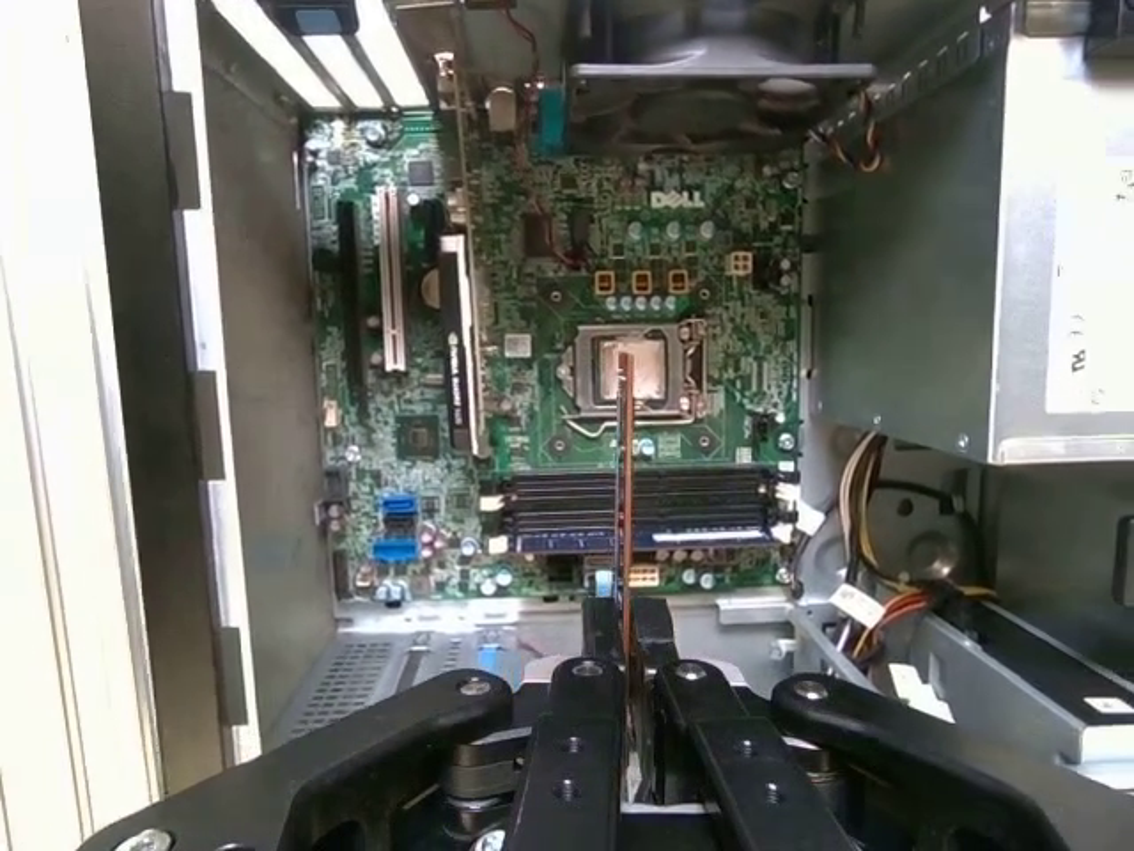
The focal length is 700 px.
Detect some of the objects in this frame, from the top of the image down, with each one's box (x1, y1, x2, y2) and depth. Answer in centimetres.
1. black cooling fan: [567, 0, 875, 154]; 20.5 cm
2. green computer motherboard: [305, 115, 803, 603]; 35.2 cm

